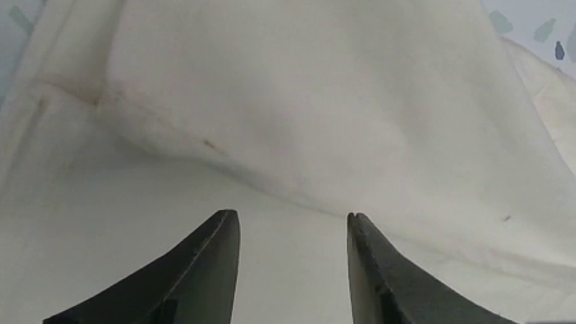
Distance from the jaw tips to the cloth at x=255, y=21 along the approach axis?
Answer: 6.9 cm
Left of the end effector or right of it, where's the cloth at x=255, y=21?
Answer: Left
